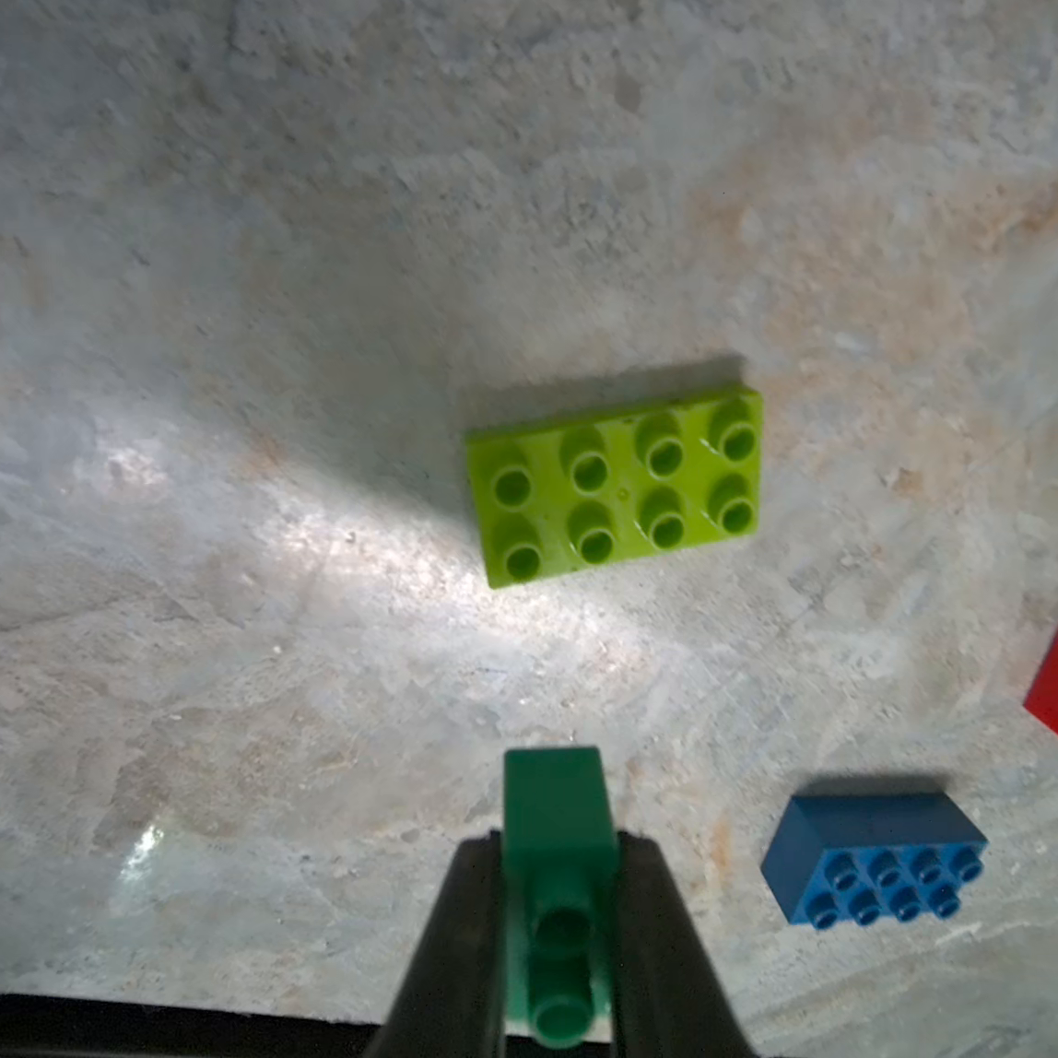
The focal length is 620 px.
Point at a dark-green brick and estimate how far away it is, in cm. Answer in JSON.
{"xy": [556, 799], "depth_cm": 8.7}
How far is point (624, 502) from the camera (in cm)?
13.3
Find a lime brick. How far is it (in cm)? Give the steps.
Location: (618, 487)
Edge pixels: (610, 410), (637, 558)
Apparent span = sqrt((637 - 610)^2 + (558 - 410)^2) = 150 px
Actual span: about 3.2 cm
Depth = focal length * actual span / apparent span = 620 * 3.2 / 150 = 13.2 cm
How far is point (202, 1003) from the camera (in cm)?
18.1
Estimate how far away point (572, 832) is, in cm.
8.1
